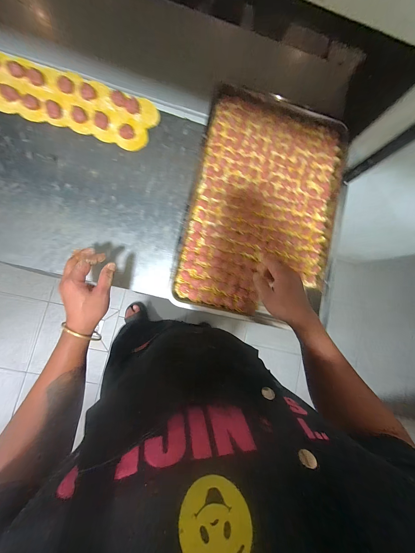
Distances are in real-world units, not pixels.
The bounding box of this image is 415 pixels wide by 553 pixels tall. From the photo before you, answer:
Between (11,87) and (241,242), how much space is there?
0.666m

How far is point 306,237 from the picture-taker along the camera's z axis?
1.842ft

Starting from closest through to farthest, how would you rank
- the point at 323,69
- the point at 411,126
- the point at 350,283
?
the point at 411,126, the point at 323,69, the point at 350,283

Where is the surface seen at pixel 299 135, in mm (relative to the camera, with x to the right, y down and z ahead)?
(249, -382, 579)

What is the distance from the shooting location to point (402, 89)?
1.464ft

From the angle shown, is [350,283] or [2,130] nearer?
[2,130]

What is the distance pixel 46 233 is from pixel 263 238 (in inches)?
20.43

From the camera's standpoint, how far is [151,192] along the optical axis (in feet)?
1.796

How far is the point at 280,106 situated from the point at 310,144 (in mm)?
135

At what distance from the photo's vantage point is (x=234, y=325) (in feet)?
4.311

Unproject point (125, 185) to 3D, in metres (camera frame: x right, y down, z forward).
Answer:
(-0.206, -0.229, 0.538)

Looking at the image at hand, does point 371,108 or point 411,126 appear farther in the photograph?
point 371,108

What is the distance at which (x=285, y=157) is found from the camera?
0.570 metres

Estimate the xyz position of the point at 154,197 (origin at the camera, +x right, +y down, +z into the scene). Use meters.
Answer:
(-0.136, -0.202, 0.548)

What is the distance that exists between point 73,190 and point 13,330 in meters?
1.207

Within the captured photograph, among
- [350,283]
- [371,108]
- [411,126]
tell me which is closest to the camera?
[411,126]

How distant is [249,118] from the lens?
56.9 cm

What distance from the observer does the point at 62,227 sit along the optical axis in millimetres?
509

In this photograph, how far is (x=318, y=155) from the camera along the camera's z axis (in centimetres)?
58.2

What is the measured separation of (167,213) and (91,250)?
21.0 cm

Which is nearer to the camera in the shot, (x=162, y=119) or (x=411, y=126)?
(x=411, y=126)

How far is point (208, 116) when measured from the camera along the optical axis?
53.0 centimetres

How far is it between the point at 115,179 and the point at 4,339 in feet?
4.304
